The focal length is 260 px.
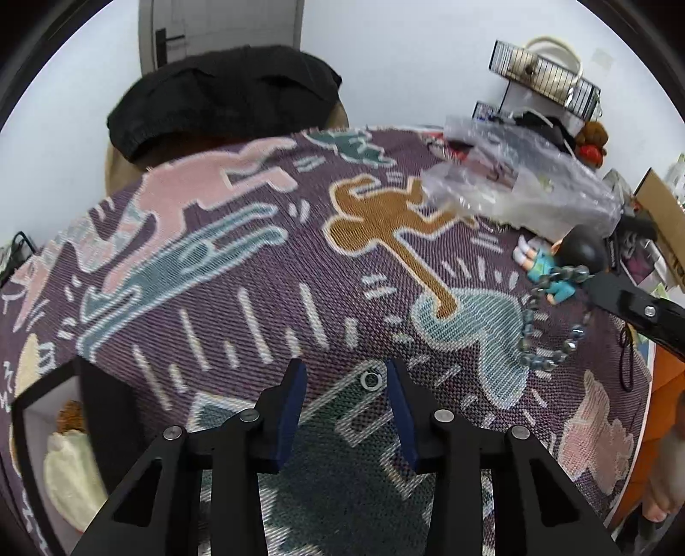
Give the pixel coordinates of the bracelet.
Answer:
[535,329]

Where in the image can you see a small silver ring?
(370, 380)

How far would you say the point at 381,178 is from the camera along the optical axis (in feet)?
0.978

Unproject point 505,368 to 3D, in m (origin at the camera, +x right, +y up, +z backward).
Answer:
(0.124, -0.055, -0.172)

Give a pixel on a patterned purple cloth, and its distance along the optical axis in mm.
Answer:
[240,274], 196 mm

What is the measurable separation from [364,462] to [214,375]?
0.352ft

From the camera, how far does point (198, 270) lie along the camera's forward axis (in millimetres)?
193

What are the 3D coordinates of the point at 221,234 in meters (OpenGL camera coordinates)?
(-0.113, 0.058, -0.219)

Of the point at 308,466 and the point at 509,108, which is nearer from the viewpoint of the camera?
the point at 308,466

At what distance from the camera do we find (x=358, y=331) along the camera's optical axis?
18.0 cm

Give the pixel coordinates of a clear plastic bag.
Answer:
(514, 180)

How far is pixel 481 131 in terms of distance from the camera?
27.7 cm

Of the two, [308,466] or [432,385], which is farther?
[432,385]

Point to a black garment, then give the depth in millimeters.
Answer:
(223, 94), 348 millimeters

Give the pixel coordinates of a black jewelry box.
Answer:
[26, 411]

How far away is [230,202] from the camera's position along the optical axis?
248 millimetres

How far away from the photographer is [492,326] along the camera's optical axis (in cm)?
19.3

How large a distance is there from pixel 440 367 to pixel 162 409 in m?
0.191

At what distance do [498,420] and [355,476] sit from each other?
0.107 metres

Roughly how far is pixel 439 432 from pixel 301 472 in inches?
3.77

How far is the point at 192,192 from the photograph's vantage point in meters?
0.250

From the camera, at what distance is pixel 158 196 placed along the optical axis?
0.232 meters

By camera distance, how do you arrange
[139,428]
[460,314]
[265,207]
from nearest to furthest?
[139,428]
[460,314]
[265,207]
